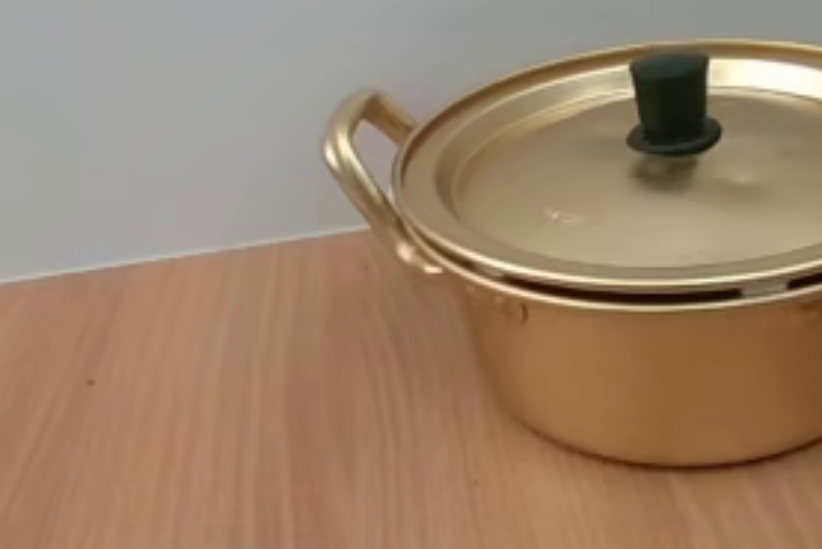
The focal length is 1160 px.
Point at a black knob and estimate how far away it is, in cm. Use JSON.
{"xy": [669, 81], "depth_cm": 32.4}
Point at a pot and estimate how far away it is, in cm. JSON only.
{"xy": [684, 289], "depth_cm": 28.0}
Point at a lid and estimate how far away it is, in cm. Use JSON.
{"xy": [770, 164], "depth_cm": 31.9}
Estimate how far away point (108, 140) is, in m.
0.480
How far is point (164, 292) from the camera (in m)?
0.480
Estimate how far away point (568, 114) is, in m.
0.383
